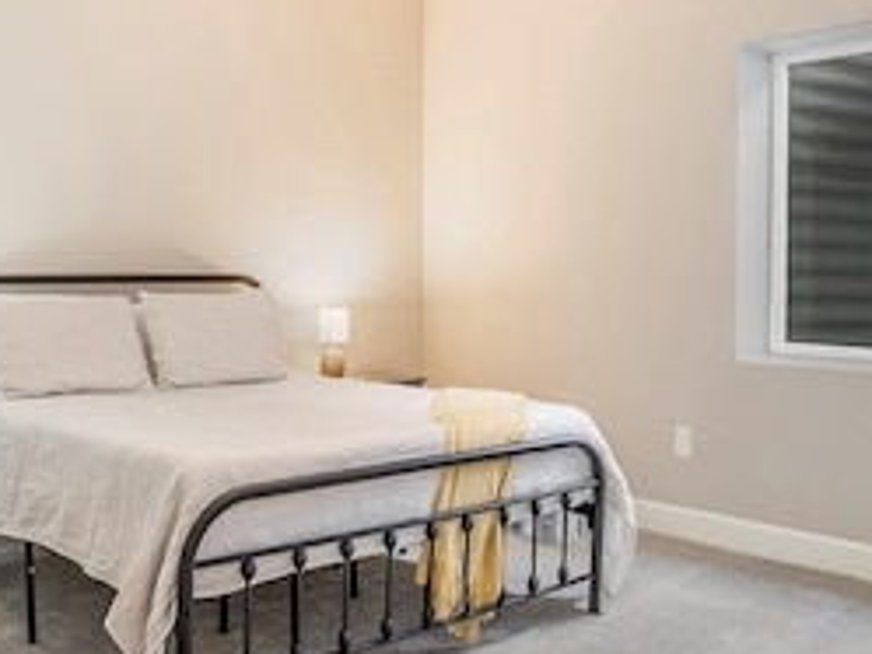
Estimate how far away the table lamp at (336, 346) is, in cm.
497.3
